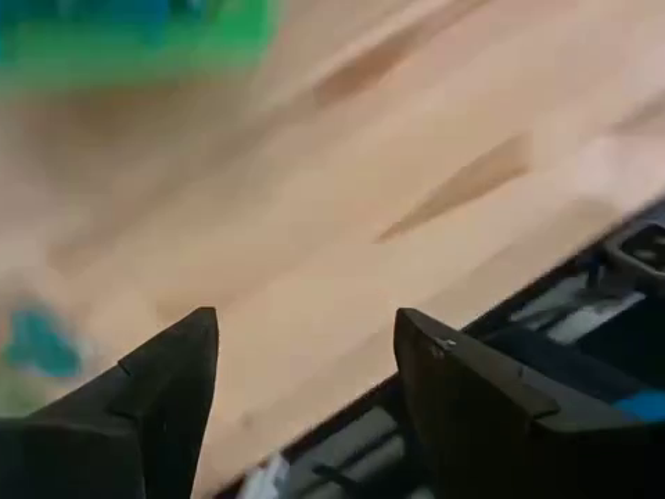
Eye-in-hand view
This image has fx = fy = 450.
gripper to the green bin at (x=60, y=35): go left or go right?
Going by the photo, left.
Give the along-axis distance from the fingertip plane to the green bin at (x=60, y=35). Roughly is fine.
Around 5 centimeters forward.
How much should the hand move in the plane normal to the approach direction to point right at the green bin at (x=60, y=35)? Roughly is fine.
Shift 7 centimeters left and 7 centimeters up.
